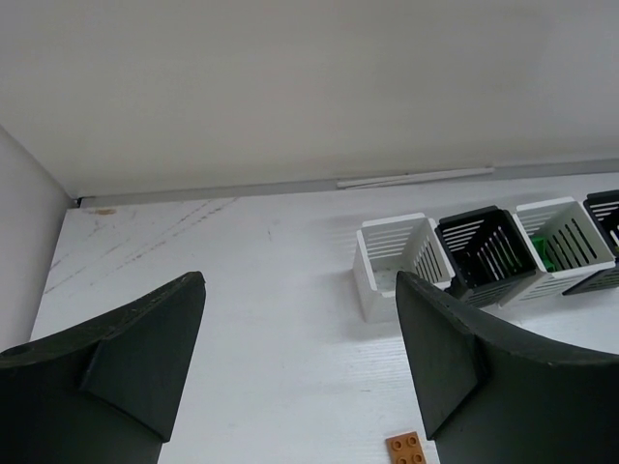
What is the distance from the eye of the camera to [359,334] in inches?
17.68

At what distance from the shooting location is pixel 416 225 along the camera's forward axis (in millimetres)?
415

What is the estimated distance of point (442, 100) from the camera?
1.507ft

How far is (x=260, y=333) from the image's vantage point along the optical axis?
45.2cm

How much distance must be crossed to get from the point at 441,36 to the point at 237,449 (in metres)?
0.475

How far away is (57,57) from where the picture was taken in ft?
1.215

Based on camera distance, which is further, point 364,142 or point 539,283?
point 364,142

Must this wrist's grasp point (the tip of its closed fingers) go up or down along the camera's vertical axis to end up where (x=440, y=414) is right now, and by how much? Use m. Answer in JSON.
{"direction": "down", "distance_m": 0.030}

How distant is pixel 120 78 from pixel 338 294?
1.129ft

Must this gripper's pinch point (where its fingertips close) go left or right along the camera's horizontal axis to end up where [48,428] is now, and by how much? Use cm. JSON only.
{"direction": "left", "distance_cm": 3.9}

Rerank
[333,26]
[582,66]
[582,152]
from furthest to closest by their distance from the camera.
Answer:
[582,152]
[582,66]
[333,26]

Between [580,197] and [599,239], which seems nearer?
[599,239]

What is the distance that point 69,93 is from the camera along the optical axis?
1.337ft

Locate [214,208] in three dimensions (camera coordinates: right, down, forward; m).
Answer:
(-0.140, -0.041, 0.539)

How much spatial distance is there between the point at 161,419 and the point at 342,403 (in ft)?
1.118

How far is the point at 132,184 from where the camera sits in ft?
1.823

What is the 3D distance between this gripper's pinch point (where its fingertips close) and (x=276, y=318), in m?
0.324

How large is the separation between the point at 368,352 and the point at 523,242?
20.5cm

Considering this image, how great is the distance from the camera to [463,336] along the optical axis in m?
0.082

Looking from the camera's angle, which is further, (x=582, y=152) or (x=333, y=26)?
(x=582, y=152)

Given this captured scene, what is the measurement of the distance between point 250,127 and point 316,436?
14.46 inches

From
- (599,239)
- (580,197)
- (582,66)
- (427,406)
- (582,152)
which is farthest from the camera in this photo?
(582,152)

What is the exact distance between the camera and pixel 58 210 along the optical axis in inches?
21.24

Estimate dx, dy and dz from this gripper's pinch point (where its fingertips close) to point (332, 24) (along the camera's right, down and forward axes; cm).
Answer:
(2.5, -22.1, 21.2)

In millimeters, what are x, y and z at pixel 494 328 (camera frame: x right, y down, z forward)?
(42, 21, 86)

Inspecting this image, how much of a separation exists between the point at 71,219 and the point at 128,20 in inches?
12.21

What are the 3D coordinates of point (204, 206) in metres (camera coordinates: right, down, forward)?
(-0.154, -0.044, 0.540)
